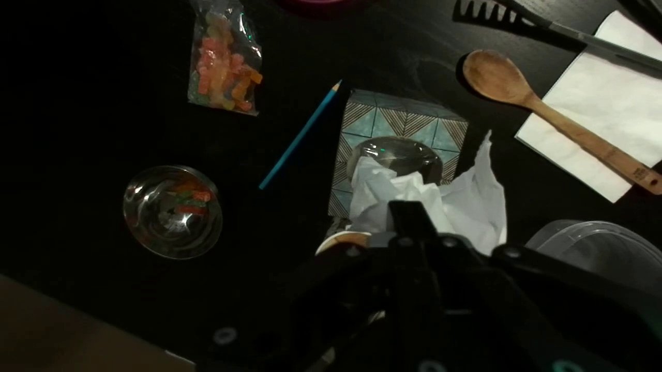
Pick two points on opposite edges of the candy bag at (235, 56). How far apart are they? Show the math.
Real size ≈ 8.2 cm
Endpoints: (191, 55), (261, 58)
Size in the image = √((261 - 191)² + (58 - 55)²) = 70 px
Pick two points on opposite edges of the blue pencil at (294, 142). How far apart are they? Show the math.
Real size ≈ 17.3 cm
Endpoints: (260, 189), (341, 80)
Size in the image = √((341 - 260)² + (189 - 80)²) = 136 px
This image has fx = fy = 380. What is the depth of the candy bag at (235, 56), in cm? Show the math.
Depth = focal length × real size / size in the image = 380 × 8.2 / 70 = 44.5 cm
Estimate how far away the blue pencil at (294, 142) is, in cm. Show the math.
Depth = focal length × real size / size in the image = 380 × 17.3 / 136 = 48.3 cm
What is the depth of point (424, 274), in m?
0.10
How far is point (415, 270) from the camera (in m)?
0.10
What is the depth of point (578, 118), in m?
0.45
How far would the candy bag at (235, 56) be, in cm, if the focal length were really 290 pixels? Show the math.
Depth = focal length × real size / size in the image = 290 × 8.2 / 70 = 34.0 cm
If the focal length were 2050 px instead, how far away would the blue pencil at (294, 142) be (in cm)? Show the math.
Depth = focal length × real size / size in the image = 2050 × 17.3 / 136 = 260.8 cm
